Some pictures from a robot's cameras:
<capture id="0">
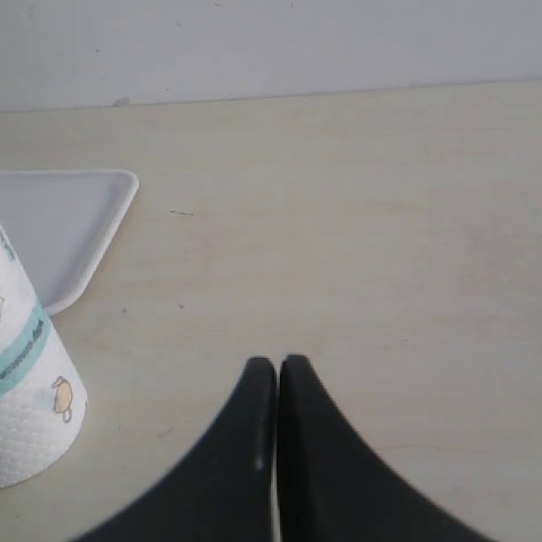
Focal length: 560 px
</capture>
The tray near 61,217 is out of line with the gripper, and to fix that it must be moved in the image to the right.
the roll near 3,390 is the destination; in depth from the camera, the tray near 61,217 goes closer
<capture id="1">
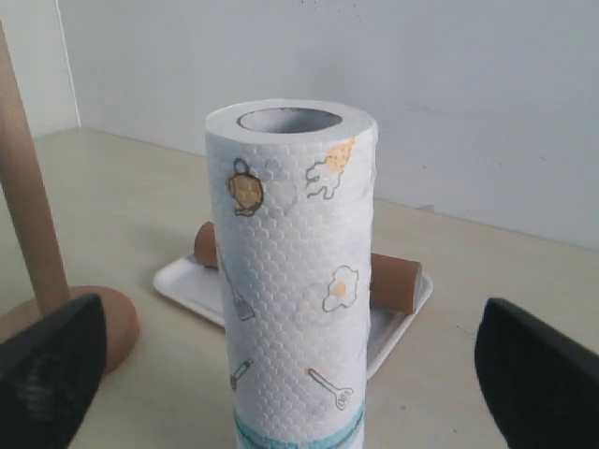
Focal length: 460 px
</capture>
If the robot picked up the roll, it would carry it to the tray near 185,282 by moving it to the left in the frame.
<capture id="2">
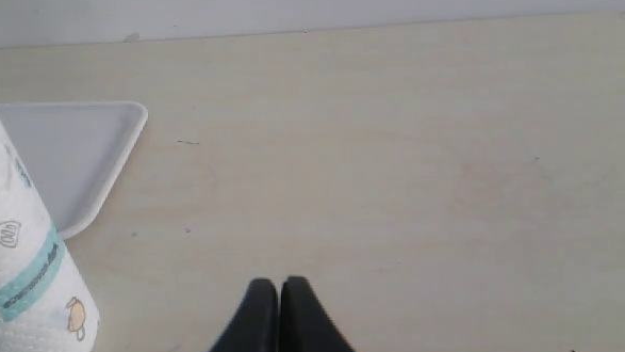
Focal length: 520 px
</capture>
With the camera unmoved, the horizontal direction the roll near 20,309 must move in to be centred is right.
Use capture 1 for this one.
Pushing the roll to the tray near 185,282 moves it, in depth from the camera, farther
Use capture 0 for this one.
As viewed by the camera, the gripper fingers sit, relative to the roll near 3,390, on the right.
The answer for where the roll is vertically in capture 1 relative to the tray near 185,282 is up.
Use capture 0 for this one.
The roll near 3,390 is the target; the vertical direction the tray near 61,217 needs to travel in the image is down.
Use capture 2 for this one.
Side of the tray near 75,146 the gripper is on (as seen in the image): right
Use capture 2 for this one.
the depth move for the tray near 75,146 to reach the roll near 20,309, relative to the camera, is closer
